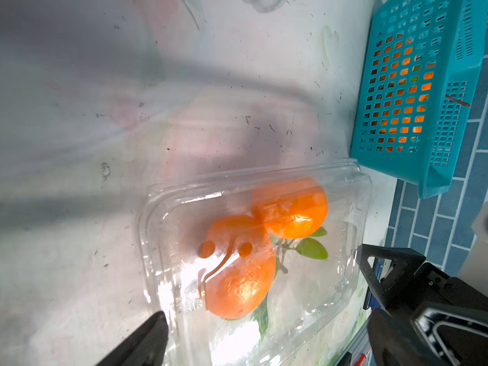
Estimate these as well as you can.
In the tool frame, the teal basket at [426, 38] is offset from the fingertips by 6.8 inches right, 5.1 inches up and 8.3 inches forward.
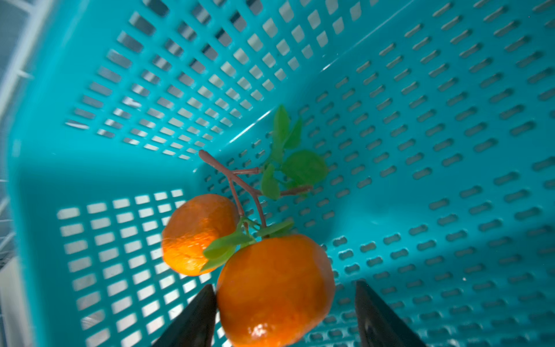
In the tool frame, the teal basket at [417, 86] is offset from the fingertips by 3.2 inches right, 3.2 inches up and 2.6 inches forward.
